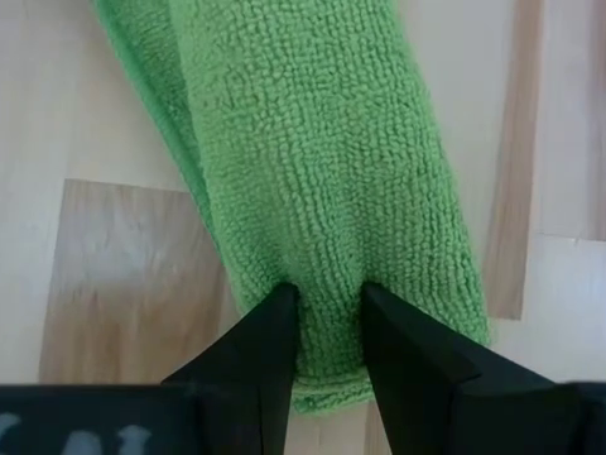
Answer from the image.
### need distance the point at [229, 351] to the point at [362, 138]
In inches, please.
The segment joining the point at [229, 351] and the point at [362, 138] has a length of 2.4 in.

### How far is the point at [534, 100] from the point at [150, 162], in inches?
The estimated distance from the point at [150, 162] to the point at [534, 100] is 3.7 in.

### Tell me if the point at [362, 138] is beyond 1.6 in from the camera. Answer yes or no.
Yes

### Please verify whether the lens is less than 2 in from the point at [237, 354]. Answer yes or no.
No

